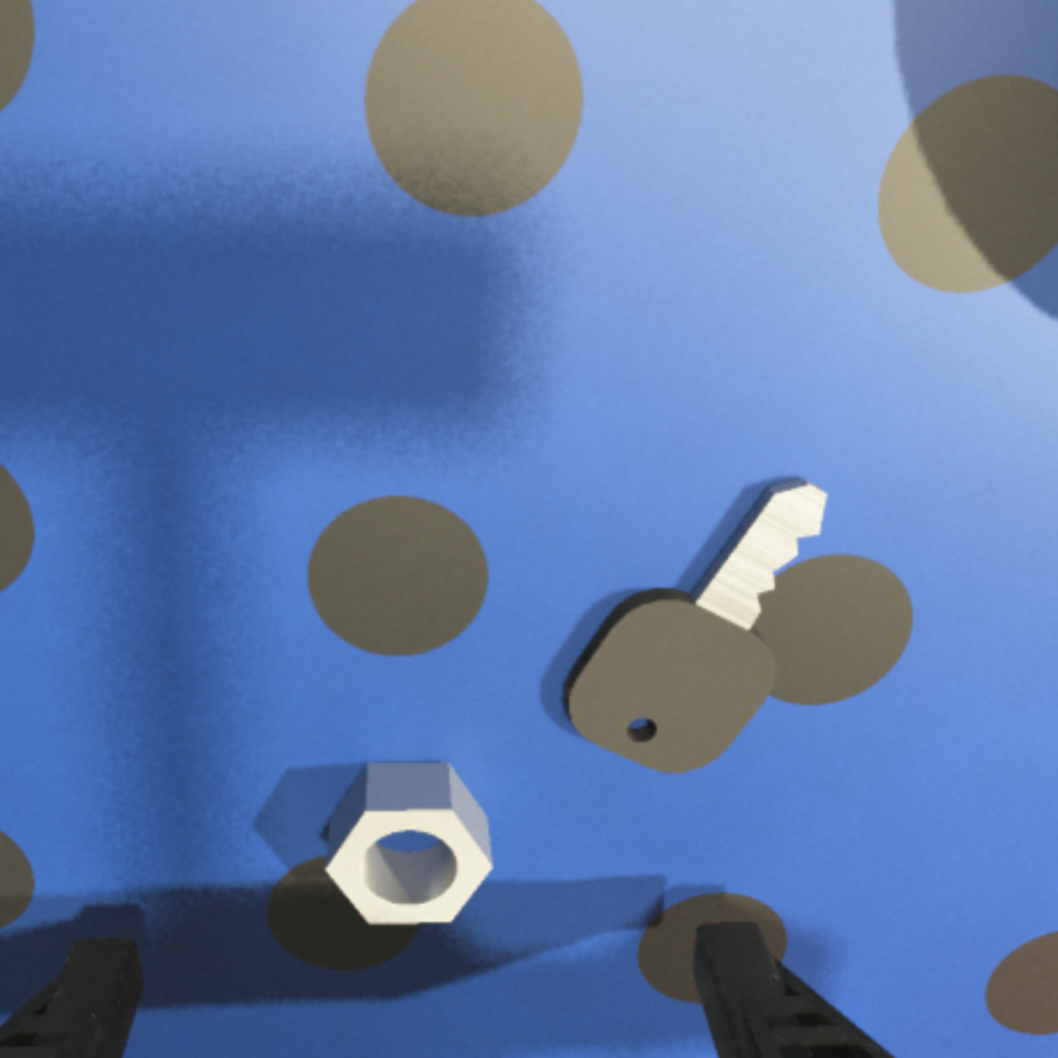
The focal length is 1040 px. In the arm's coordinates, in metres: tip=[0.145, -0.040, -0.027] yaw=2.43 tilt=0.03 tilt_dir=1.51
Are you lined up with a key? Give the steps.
Key: pixel (692, 648)
Going straight down, the gripper lands at: (416, 904)
Gap right in the image ≈ 0.037 m
Gap up in the image ≈ 0.045 m
Image right, in the arm's axes = (cos(yaw), sin(yaw)) = (cos(2.43), sin(2.43)) = (-0.757, 0.653)
Image up, in the arm's axes = (-sin(yaw), cos(yaw)) = (-0.653, -0.757)
Move = gap right × image right + gap up × image up = 0.037 × (-0.757, 0.653) + 0.045 × (-0.653, -0.757) = (-0.057, -0.010) m
Target = tip + move = (0.145, -0.040) + (-0.057, -0.010) = (0.088, -0.050) m
Length of the move = √((-0.057)² + (-0.010)²) = 0.058 m
Lined up (within 0.02 m)? 0.058 ≥ 0.02, so no
